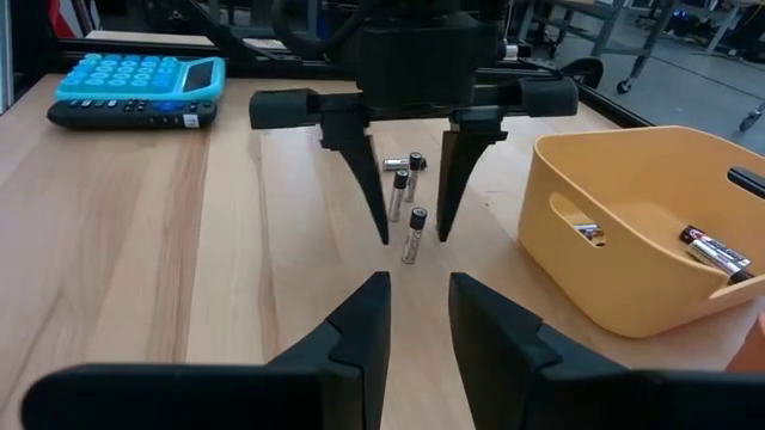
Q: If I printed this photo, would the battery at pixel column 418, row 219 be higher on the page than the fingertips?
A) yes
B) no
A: A)
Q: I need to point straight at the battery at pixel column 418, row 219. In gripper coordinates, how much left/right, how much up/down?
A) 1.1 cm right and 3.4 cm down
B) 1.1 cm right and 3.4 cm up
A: A)
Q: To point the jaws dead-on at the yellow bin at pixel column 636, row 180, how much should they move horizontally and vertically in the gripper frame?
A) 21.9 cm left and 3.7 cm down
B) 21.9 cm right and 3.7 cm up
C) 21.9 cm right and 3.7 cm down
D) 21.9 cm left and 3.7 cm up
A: C)
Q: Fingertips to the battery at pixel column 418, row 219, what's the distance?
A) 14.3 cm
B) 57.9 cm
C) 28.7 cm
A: A)
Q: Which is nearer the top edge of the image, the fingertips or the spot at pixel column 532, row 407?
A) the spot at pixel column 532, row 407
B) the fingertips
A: B)
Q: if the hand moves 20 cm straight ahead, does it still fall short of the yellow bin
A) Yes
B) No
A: A)
